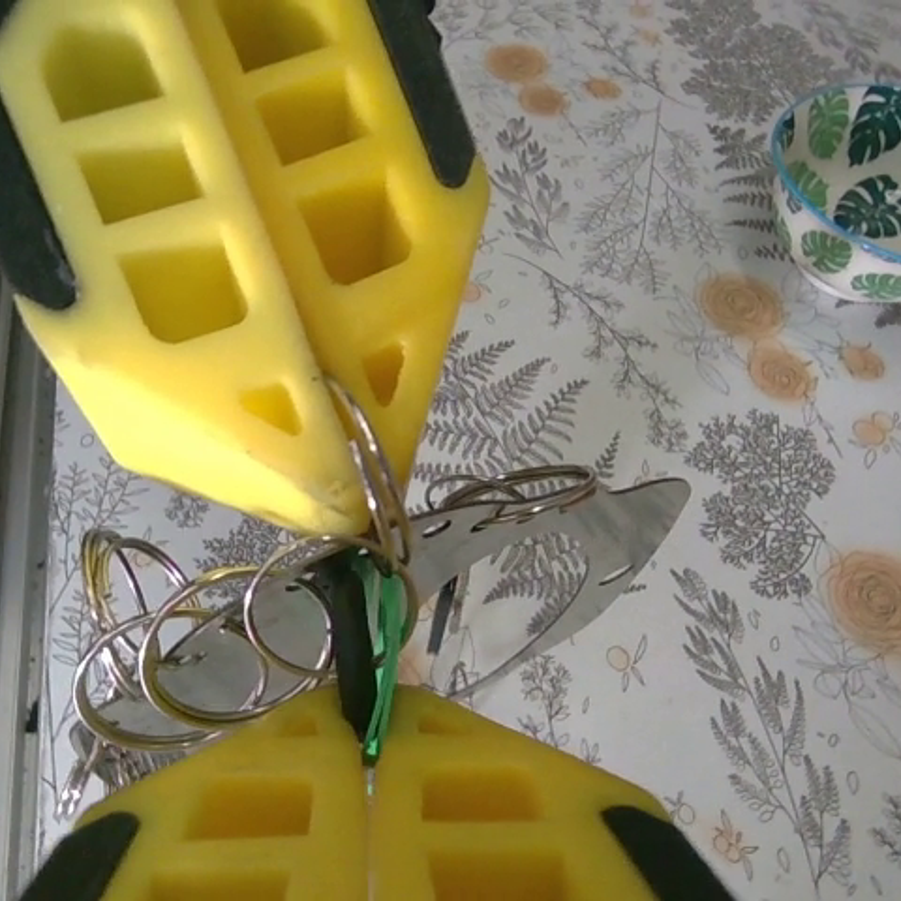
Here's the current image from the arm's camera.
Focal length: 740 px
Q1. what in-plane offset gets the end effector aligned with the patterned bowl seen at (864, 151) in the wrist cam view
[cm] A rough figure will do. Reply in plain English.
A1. Go 25 cm right and 5 cm up.

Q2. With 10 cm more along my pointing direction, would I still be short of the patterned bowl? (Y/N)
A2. Y

